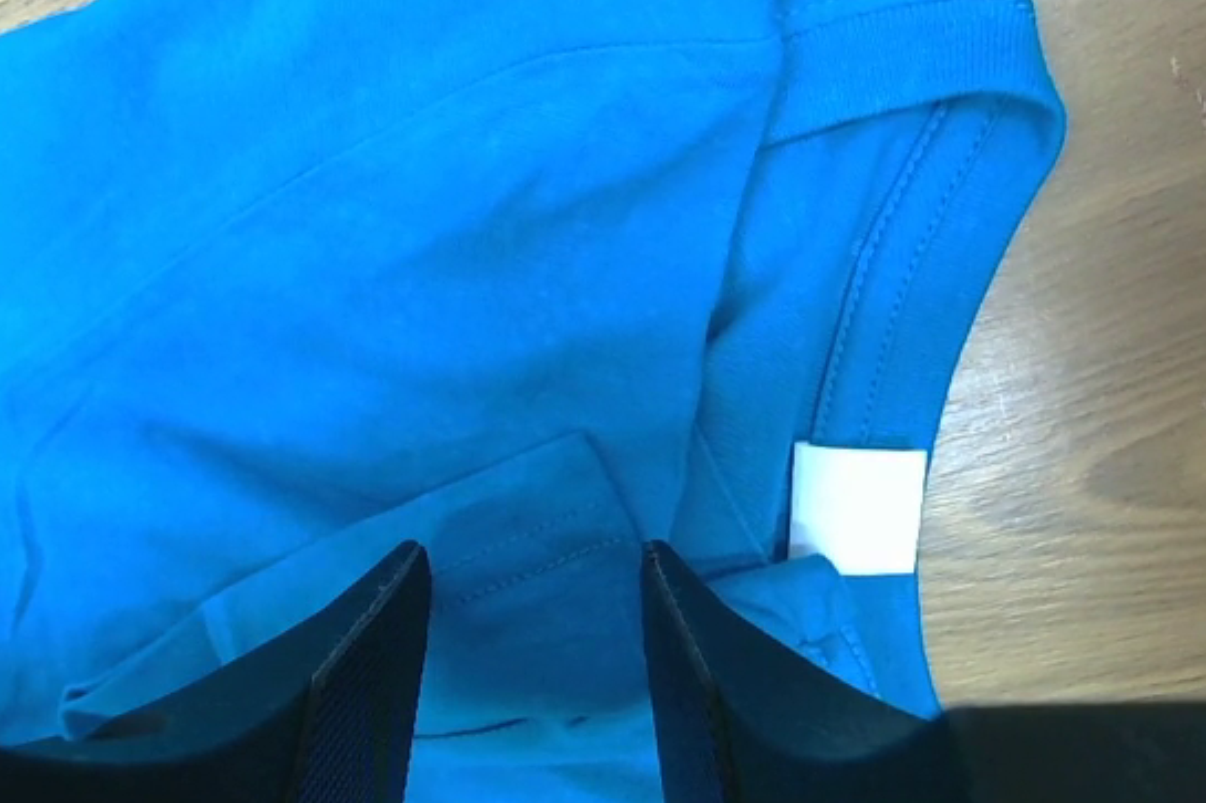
Prompt: How wide is the white tag, for grasping purposes? Report lengths in cm.
Response: 2.3

Prompt: please estimate depth for the white tag
Report lengths in cm.
Response: 16.2

